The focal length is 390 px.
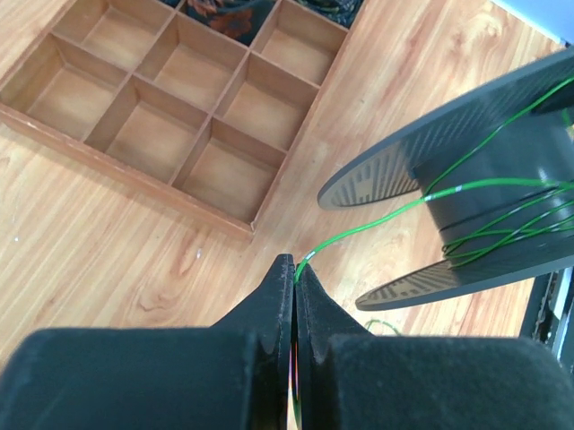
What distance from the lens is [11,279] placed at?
347mm

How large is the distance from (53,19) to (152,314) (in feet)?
0.966

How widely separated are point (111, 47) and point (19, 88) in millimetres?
105

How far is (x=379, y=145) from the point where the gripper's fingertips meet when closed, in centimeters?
6.0

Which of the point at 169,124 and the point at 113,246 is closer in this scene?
the point at 113,246

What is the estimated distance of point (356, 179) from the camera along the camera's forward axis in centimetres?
18.5

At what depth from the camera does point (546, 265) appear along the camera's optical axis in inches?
5.35

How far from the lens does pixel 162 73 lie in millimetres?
423

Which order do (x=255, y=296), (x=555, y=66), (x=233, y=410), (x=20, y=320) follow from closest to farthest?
(x=233, y=410) < (x=255, y=296) < (x=555, y=66) < (x=20, y=320)

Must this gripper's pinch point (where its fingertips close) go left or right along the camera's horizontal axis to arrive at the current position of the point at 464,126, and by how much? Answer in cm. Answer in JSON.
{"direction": "right", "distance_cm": 7.2}

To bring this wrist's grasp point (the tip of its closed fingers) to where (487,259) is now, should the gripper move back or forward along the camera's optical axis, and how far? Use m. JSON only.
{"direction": "forward", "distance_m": 0.029}

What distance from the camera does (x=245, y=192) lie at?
406 mm

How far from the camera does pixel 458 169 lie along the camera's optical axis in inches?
7.52

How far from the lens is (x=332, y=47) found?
45.9cm

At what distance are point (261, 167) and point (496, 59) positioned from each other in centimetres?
37.6

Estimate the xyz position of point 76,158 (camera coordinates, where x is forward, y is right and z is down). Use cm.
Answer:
(36.7, -19.7, -5.3)

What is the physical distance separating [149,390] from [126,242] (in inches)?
14.65

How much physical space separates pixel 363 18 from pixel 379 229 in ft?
0.928

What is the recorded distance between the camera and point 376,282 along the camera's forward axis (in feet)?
1.347

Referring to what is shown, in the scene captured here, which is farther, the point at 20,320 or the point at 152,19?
the point at 152,19

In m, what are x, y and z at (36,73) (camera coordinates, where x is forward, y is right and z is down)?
(0.373, -0.239, -0.135)

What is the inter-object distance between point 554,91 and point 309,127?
30.4 centimetres

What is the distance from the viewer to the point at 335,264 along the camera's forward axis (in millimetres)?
407

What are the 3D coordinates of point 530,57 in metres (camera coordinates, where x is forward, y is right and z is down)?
(0.541, 0.348, -0.225)

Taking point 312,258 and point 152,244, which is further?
point 312,258

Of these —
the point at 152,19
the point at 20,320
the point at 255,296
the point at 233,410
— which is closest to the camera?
the point at 233,410

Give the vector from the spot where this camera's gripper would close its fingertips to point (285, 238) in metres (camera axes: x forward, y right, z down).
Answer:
(0.256, -0.004, 0.005)
